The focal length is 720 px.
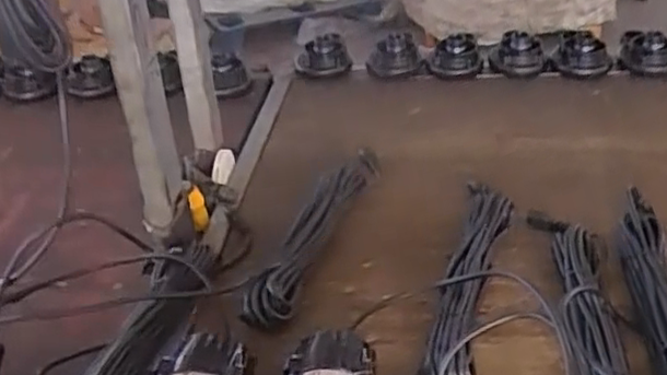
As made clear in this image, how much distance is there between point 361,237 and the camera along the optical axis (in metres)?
1.09

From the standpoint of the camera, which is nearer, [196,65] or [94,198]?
[196,65]

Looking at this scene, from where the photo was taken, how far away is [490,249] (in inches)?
36.37

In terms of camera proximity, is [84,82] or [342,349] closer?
[342,349]

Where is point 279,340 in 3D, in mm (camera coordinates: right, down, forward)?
(-66, 190, 896)

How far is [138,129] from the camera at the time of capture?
909 millimetres

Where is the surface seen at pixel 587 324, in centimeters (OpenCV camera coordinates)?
(28.2, 15.2, 77.7)

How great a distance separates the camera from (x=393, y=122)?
130.0cm

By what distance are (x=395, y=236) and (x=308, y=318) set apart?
0.24 m

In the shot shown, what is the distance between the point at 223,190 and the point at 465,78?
0.55m

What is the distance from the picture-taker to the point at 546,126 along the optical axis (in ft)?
4.02

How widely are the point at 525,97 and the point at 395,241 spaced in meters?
0.44

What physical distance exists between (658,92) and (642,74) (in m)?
0.06

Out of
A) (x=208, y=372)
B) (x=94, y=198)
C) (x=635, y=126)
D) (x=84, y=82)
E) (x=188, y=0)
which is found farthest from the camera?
(x=84, y=82)

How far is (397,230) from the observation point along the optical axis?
1.10m

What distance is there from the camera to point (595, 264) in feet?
2.89

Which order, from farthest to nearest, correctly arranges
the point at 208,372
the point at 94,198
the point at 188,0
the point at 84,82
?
the point at 84,82
the point at 94,198
the point at 188,0
the point at 208,372

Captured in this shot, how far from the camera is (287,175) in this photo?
3.959ft

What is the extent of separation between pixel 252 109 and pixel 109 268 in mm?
581

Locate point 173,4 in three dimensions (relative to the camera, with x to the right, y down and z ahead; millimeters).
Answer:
(-234, -268, 1085)

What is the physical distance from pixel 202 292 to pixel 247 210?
0.32m

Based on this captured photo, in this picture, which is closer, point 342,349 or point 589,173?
point 342,349

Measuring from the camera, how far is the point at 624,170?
112.3 centimetres
